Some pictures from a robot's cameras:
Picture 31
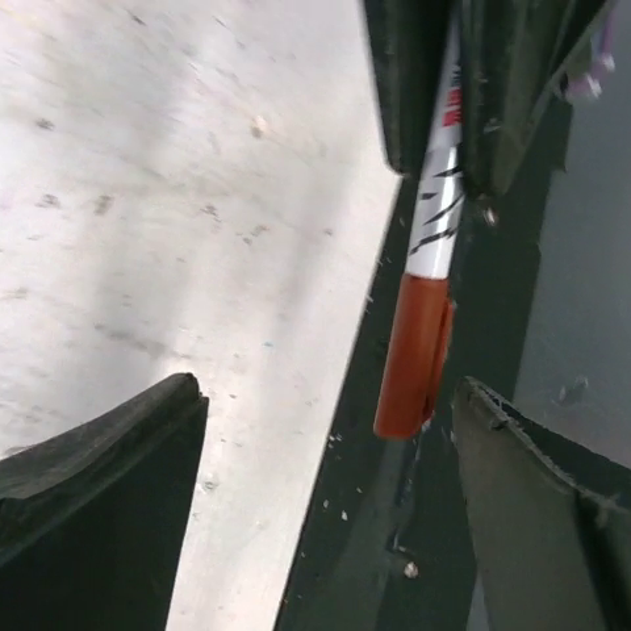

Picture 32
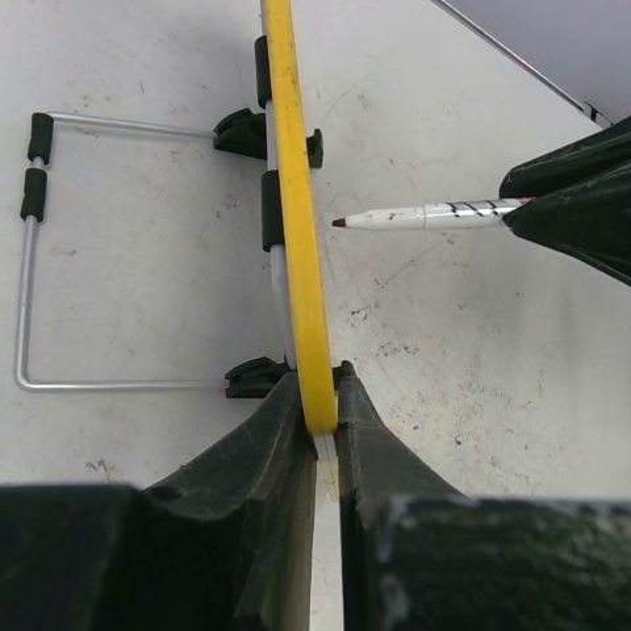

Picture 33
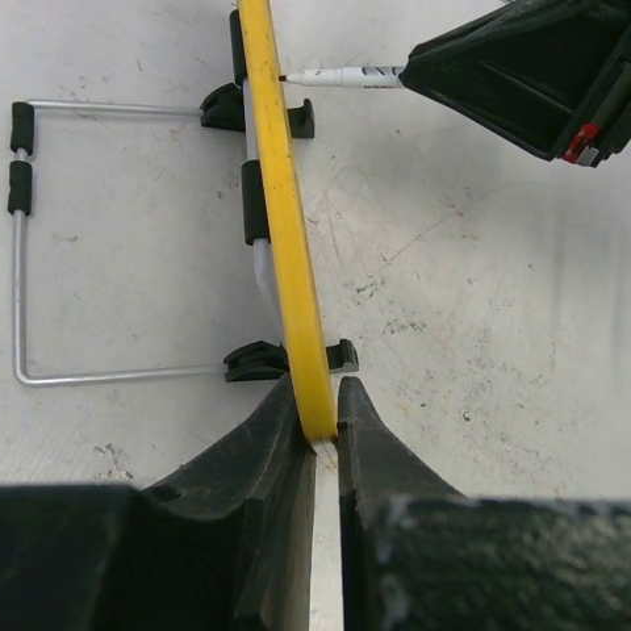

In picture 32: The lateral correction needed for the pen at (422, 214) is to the right.
